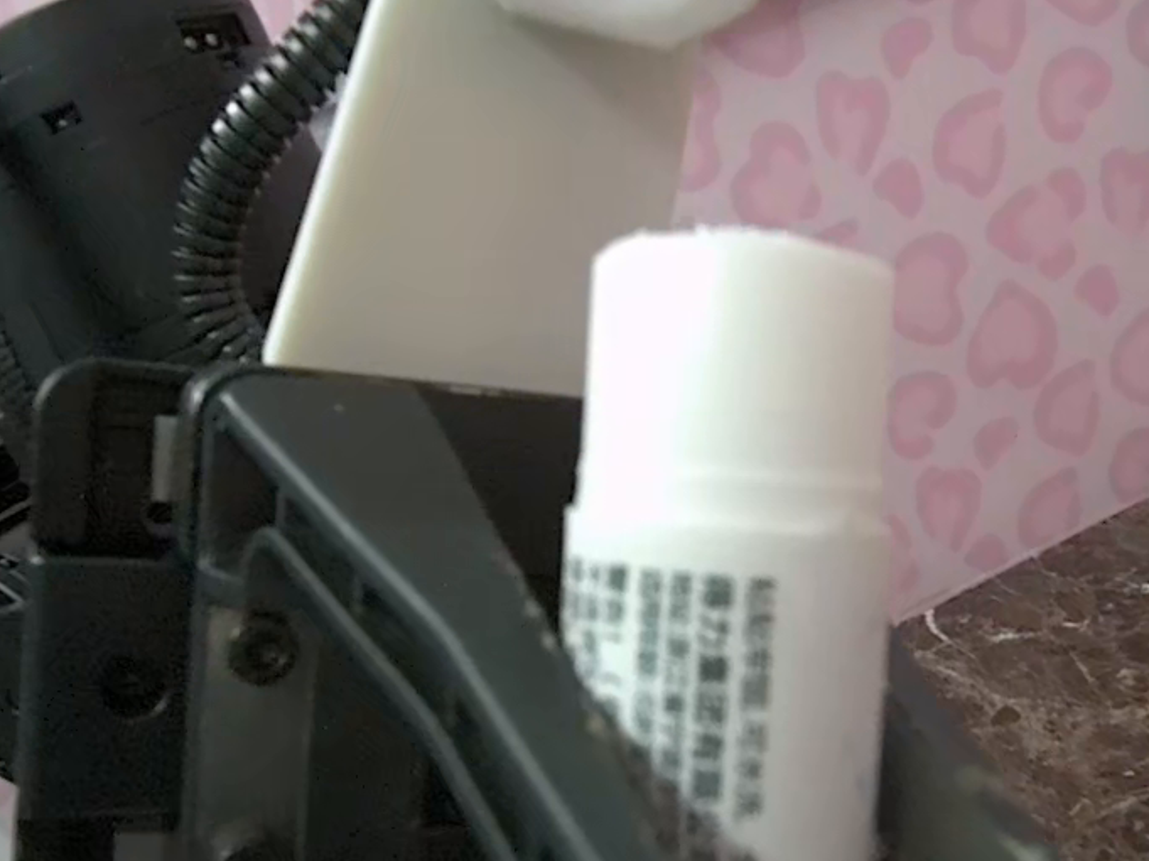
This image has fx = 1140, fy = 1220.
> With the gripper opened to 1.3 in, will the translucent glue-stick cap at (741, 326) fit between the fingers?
Yep
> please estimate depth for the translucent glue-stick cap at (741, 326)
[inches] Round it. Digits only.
3
